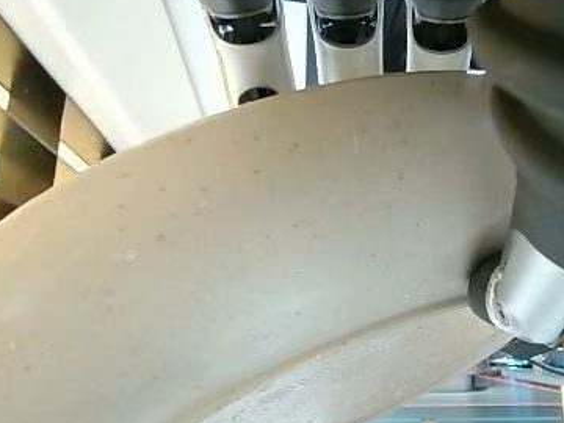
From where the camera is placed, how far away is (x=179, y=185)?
93mm

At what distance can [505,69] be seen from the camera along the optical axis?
60 millimetres

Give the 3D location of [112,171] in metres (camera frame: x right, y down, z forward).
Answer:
(-0.029, -0.007, 0.096)

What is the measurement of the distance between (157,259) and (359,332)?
40 millimetres

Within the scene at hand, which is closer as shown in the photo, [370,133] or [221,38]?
[370,133]

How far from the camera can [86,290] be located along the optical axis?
9.4 cm

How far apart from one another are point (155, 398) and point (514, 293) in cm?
7.2

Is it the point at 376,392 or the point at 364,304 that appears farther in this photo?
the point at 376,392

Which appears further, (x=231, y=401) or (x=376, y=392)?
(x=376, y=392)

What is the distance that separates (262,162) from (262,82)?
63 mm

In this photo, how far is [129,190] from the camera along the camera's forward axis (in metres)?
0.10

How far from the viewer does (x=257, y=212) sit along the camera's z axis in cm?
9.1

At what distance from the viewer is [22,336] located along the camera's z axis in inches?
3.81

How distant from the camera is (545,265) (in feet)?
0.26

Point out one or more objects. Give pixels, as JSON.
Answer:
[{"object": "plate", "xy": [212, 300]}]

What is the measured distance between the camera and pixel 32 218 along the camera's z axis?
0.10 m

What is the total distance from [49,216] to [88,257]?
1.1 centimetres

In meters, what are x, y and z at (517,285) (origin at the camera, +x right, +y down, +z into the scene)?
(0.046, 0.014, 0.089)
